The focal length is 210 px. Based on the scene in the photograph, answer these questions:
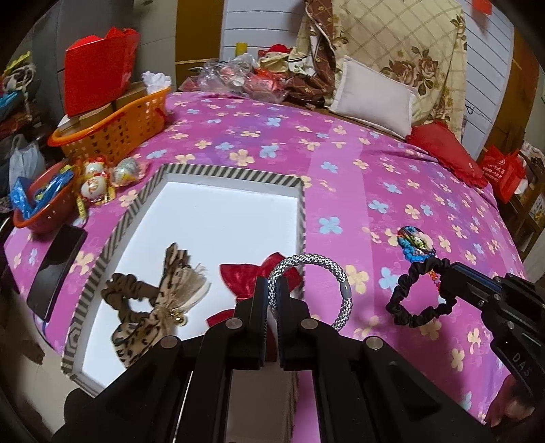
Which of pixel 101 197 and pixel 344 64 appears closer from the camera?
pixel 101 197

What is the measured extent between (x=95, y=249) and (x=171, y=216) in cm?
13.0

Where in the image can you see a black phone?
(56, 269)

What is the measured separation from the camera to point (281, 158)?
0.40m

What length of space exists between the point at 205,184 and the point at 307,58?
894 millimetres

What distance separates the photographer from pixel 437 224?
0.34 metres

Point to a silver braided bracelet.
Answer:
[336, 285]

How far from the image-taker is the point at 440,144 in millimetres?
600

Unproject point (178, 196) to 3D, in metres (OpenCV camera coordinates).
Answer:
(-0.146, -0.050, 0.297)

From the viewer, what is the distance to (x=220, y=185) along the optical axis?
1.033 ft

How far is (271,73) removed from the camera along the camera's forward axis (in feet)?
2.52

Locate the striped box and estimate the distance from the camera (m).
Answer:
[235, 174], 0.303 m

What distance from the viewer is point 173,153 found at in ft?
1.26

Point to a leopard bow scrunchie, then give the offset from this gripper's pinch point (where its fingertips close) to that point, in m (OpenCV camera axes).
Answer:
(153,307), offset (-0.121, 0.045, 0.047)

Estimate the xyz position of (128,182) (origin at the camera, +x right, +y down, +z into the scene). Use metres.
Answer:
(-0.250, -0.080, 0.293)

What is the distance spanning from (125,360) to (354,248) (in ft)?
0.98

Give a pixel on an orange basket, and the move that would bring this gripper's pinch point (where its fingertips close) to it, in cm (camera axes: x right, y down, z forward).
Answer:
(112, 130), offset (-31.8, -23.2, 16.0)

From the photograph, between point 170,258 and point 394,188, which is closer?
point 170,258

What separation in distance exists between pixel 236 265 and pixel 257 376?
11.5cm

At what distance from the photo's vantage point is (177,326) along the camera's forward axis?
0.18 m

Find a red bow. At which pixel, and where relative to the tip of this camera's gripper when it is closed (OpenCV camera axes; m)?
(245, 276), offset (-0.027, 0.013, 0.075)

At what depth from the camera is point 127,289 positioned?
17.2 cm

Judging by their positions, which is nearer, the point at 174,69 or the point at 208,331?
the point at 208,331
